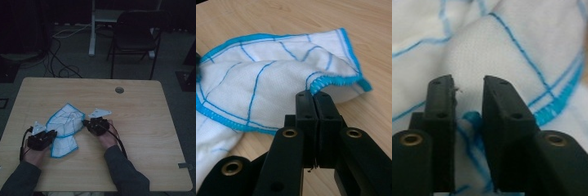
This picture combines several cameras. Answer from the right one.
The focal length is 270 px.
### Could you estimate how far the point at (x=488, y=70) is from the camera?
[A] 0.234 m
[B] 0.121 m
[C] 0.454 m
B

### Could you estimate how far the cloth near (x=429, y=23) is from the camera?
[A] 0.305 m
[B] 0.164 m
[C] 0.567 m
B

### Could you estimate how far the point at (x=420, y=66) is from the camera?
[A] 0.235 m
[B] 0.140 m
B

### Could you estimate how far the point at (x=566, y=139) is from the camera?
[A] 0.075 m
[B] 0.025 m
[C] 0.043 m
A

